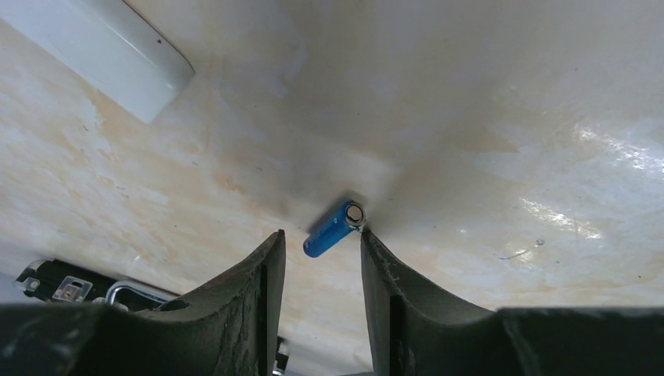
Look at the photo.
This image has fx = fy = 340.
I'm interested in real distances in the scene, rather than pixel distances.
distance from pixel [218, 45] to pixel [179, 231] is roughly 14.6cm
Measured point to point, pixel [604, 179] and pixel [590, 269] are 5.2cm apart.
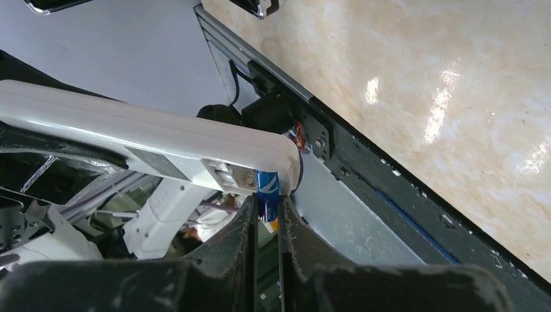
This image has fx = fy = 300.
distance from pixel [482, 245] to pixel [24, 224] is roughly 40.2cm
Measured point to point, pixel [183, 51] and pixel [424, 72] are 54.9cm apart.
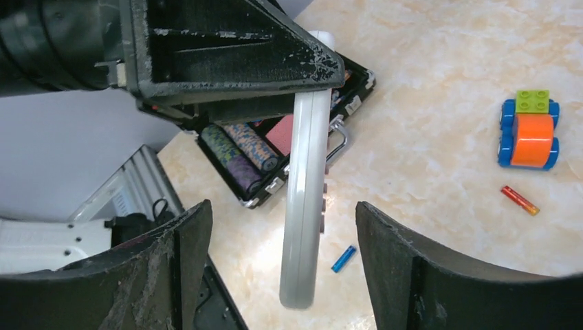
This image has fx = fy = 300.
distance from pixel [520, 115] to pixel [345, 38] is roughly 33.7cm
Measured point to point, pixel [353, 218] and pixel [343, 203] are 2.8cm apart.
